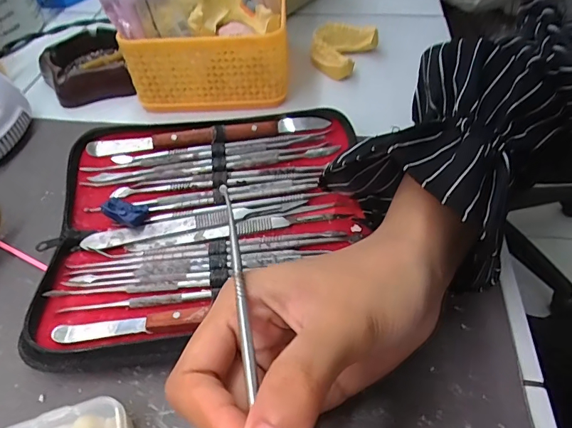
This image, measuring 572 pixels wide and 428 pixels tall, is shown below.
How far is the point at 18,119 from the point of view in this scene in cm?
34.3

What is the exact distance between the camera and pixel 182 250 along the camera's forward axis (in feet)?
0.847

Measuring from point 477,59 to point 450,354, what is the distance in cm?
16.2

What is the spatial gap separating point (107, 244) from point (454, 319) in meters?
0.204

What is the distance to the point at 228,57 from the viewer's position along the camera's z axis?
1.095ft

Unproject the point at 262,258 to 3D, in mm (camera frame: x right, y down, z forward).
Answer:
(-13, 26, 252)

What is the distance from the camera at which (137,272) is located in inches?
9.79

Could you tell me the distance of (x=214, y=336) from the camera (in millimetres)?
162

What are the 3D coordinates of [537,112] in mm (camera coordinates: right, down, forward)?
(145, -58, 250)

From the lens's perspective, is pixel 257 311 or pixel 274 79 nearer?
pixel 257 311

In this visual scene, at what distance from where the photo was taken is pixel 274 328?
0.568 feet

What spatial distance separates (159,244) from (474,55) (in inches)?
8.38

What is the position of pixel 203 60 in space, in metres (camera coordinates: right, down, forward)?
(-0.064, -0.119, 0.336)

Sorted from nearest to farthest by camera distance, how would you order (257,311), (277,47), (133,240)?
(257,311) < (133,240) < (277,47)

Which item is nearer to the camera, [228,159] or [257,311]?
[257,311]

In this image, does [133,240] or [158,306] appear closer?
[158,306]

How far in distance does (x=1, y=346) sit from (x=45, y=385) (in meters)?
0.039

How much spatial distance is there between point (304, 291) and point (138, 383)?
0.104m

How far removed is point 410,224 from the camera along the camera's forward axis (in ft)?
0.627

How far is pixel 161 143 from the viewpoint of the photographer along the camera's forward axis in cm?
30.3

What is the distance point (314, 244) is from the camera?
0.260 m

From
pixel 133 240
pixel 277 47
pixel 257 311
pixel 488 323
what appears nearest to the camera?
pixel 257 311

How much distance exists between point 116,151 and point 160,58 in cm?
8.6
